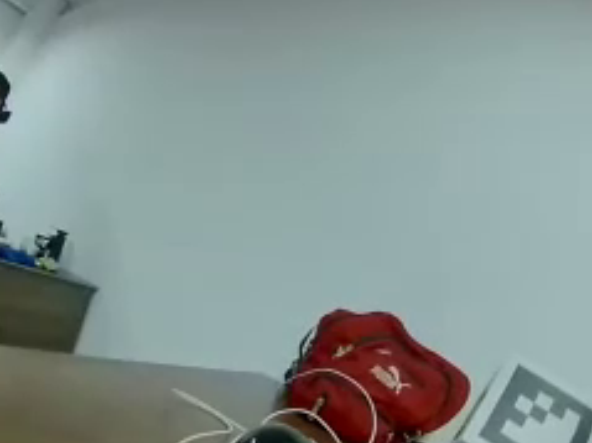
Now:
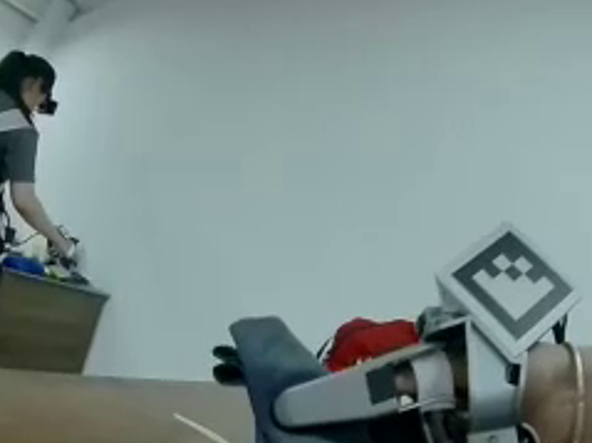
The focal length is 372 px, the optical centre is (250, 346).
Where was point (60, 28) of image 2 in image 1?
[50, 22]
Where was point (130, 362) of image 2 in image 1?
[126, 348]
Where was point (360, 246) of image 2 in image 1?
[342, 241]
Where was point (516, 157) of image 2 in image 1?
[490, 160]
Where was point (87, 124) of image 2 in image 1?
[75, 117]
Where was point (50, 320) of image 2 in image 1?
[38, 311]
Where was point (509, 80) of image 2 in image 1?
[486, 87]
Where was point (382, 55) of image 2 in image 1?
[367, 60]
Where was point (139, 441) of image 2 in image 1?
[143, 412]
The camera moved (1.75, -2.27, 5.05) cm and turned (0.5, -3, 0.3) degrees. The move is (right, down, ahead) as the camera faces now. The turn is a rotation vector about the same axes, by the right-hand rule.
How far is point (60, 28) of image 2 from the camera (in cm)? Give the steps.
In image 1: (50, 22)
Lens distortion: too large to triangulate
Estimated depth ≈ 244.6 cm
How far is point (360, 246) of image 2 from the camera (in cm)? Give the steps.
In image 1: (342, 241)
Lens distortion: small
Without the rotation = (342, 241) rotated by (-0.5, 3, -0.3) degrees = (362, 242)
Shift in y = 242 − 246 = -4 px, too small to triangulate
Estimated depth ≈ 103.0 cm
